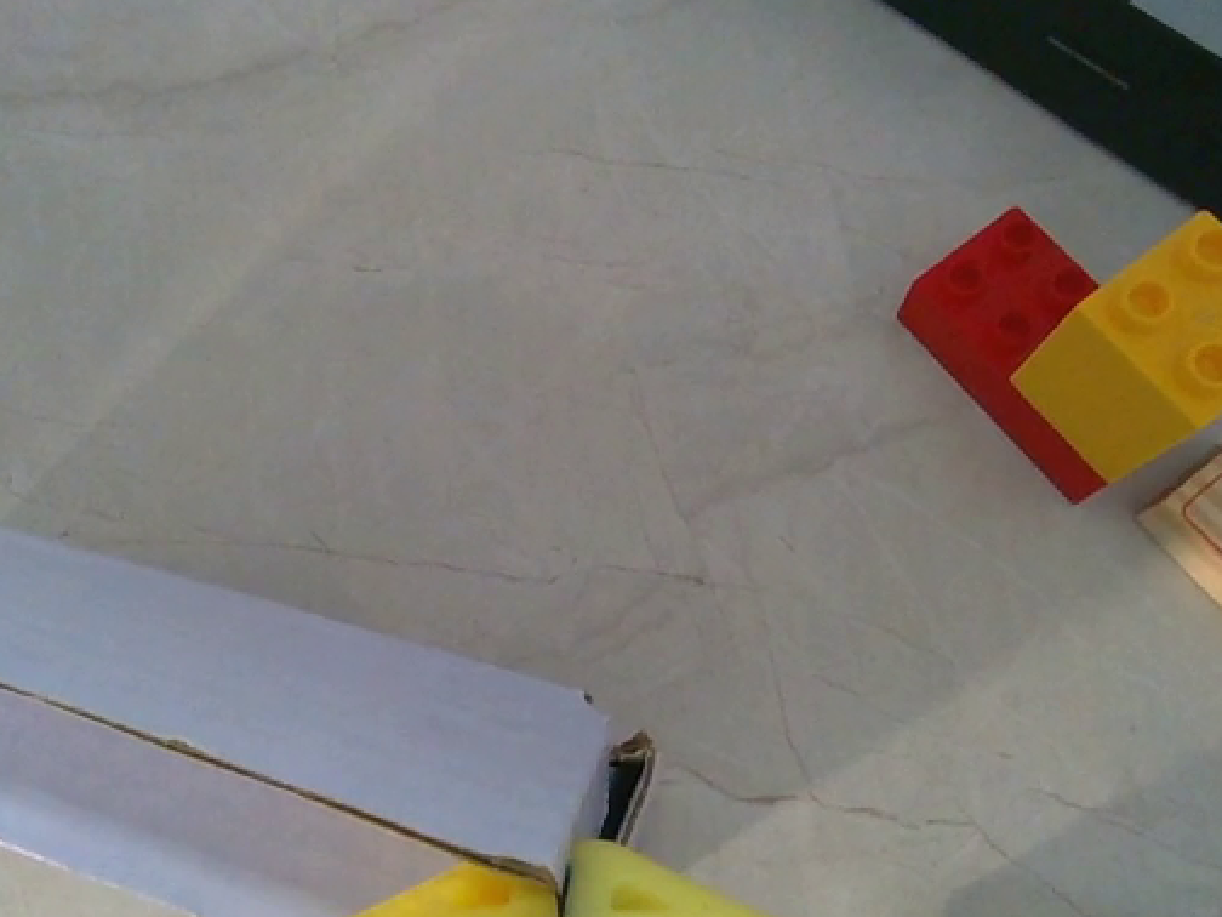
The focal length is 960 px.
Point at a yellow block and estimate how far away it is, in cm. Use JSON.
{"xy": [1194, 323], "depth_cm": 17.5}
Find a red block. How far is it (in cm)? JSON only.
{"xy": [988, 304], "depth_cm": 21.9}
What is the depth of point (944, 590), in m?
0.227
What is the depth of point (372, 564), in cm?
24.8
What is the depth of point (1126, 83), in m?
0.224
